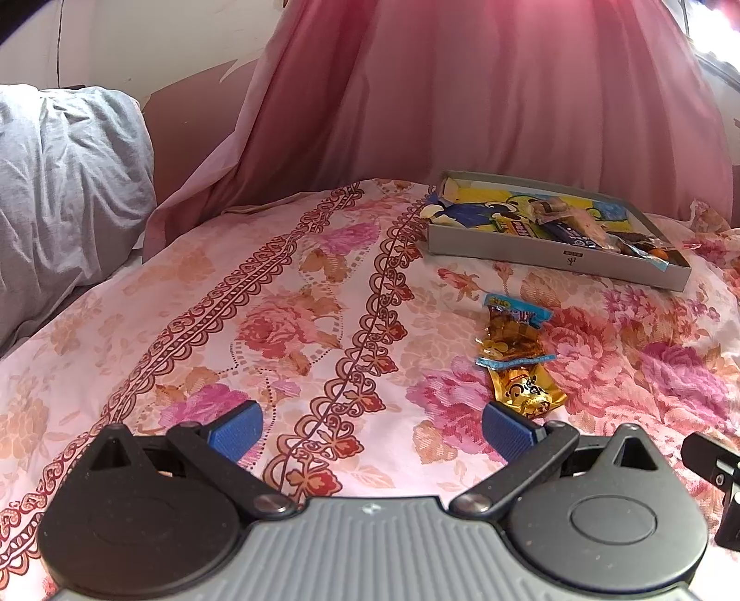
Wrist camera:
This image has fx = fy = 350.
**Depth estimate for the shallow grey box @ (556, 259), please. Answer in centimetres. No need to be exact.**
It's 34 cm away.

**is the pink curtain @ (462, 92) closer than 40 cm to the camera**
No.

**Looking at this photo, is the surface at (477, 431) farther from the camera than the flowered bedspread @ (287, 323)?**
No.

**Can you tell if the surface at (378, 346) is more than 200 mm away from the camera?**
Yes.

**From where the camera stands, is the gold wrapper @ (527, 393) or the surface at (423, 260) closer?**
The closer one is the gold wrapper @ (527, 393).

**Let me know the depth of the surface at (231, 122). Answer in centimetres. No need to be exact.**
Roughly 76 cm from the viewpoint.

